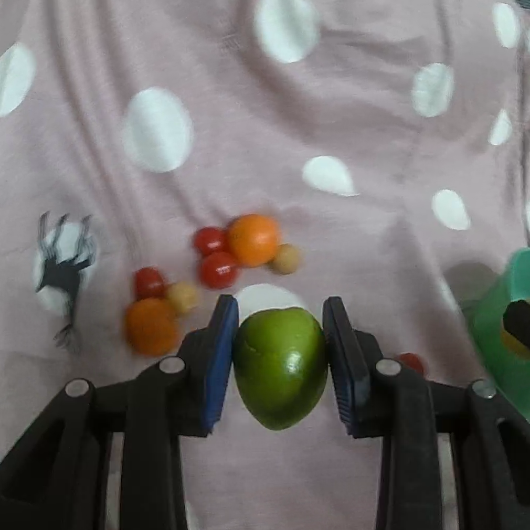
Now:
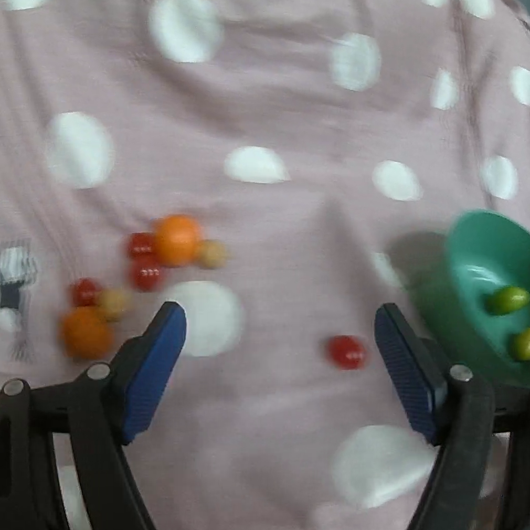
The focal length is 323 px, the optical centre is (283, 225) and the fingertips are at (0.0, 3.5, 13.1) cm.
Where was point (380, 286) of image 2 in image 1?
[438, 310]
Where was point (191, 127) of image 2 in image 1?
[273, 126]
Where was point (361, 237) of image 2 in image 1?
[425, 261]
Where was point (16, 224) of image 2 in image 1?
[76, 199]
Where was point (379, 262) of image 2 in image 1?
[439, 286]
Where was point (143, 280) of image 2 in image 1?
[213, 277]
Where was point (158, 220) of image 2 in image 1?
[234, 217]
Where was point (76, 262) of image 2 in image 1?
[142, 249]
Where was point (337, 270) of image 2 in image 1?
[401, 289]
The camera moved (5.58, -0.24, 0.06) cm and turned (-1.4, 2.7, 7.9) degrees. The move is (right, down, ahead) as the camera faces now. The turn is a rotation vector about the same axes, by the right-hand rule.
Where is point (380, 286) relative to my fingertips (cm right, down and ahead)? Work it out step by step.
In image 1: (438, 310)
Lens distortion: too large to triangulate
Estimated depth ≈ 26.5 cm
Right of the camera ≈ 8.2 cm
Down from the camera ≈ 5.2 cm
Offset = (right, down, depth) − fingertips = (8.2, 5.2, 26.5) − (0.0, 3.5, 13.1) = (8.2, 1.7, 13.4) cm
Would the fingertips close on that exact spot? no
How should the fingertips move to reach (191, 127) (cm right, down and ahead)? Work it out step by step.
In image 1: (273, 126)
Lens distortion: too large to triangulate
Estimated depth ≈ 31.8 cm
Right of the camera ≈ -9.7 cm
Down from the camera ≈ -10.3 cm
Offset = (right, down, depth) − fingertips = (-9.7, -10.3, 31.8) − (0.0, 3.5, 13.1) = (-9.7, -13.8, 18.7) cm
Would the fingertips close on that exact spot? no
